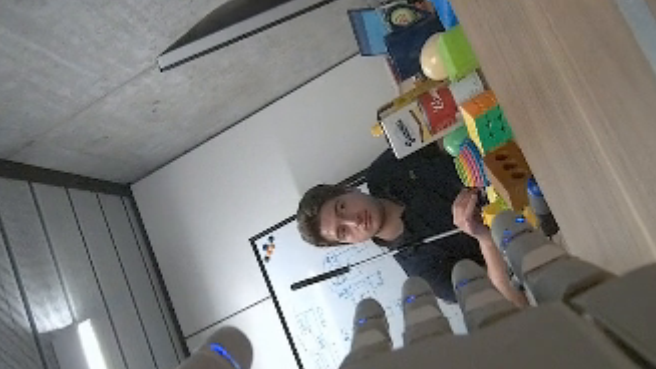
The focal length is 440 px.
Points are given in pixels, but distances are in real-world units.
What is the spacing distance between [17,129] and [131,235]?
32.12 inches

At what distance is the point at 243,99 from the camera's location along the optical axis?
2.266 metres

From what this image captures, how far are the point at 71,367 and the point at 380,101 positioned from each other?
5.689 feet

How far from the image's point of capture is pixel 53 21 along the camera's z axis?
1.357 metres

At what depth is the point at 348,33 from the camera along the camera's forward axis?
215.8 cm

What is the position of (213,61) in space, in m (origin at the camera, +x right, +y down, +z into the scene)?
(-0.470, -0.459, 1.880)

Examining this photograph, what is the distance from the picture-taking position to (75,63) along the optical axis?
1.547 metres

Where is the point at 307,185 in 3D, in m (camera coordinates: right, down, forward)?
(-0.104, 0.013, 2.335)

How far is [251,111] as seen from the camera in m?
2.428

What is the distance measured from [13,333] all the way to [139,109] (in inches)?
36.62

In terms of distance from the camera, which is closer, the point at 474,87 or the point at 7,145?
the point at 474,87

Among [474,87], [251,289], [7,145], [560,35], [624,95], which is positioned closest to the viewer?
[624,95]

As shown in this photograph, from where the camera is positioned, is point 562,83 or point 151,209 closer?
point 562,83

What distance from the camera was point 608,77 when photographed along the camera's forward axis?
257 millimetres

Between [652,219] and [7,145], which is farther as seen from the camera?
[7,145]

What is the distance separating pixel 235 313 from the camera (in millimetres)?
2318

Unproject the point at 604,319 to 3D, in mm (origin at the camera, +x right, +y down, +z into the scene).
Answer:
(42, 19, 66)

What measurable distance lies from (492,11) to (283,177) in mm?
2000

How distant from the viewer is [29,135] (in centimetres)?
177.9

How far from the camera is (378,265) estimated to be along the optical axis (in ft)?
6.437

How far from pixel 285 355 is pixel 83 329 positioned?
95.4cm

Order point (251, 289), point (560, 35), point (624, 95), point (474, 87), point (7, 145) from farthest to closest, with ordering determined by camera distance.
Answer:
point (251, 289) → point (7, 145) → point (474, 87) → point (560, 35) → point (624, 95)

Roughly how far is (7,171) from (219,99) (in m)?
0.921
